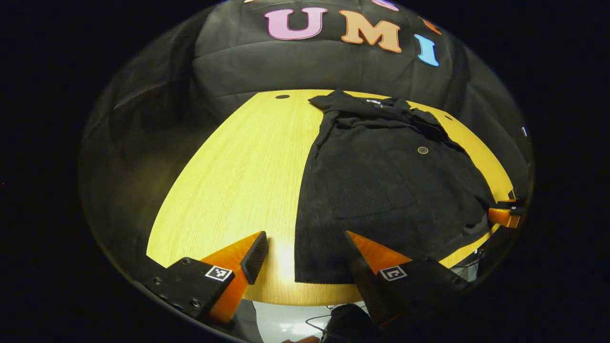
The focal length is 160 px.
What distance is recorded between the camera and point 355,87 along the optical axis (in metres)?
0.622

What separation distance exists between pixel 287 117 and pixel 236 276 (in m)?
0.386

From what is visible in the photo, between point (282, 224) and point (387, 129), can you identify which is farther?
point (387, 129)

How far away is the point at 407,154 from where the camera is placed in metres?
0.232

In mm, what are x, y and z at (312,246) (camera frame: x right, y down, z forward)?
(8, 82, 134)

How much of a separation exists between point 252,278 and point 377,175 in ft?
0.677

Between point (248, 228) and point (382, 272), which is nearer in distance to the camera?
point (382, 272)

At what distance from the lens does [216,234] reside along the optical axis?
144 mm

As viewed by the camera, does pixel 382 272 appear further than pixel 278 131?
No

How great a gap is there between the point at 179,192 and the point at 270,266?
7.87 inches

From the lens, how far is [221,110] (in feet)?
2.270

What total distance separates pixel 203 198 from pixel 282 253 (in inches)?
5.66

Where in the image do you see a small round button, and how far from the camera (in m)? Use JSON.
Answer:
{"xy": [422, 151], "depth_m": 0.236}

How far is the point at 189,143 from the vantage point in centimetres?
56.5

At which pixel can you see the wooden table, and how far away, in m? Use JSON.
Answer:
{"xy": [238, 181], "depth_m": 0.208}

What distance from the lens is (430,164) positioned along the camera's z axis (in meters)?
0.208

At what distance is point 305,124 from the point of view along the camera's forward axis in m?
0.336

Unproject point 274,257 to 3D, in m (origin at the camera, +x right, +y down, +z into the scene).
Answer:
(-0.031, 0.097, 0.129)

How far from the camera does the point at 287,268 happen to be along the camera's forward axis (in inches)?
4.70
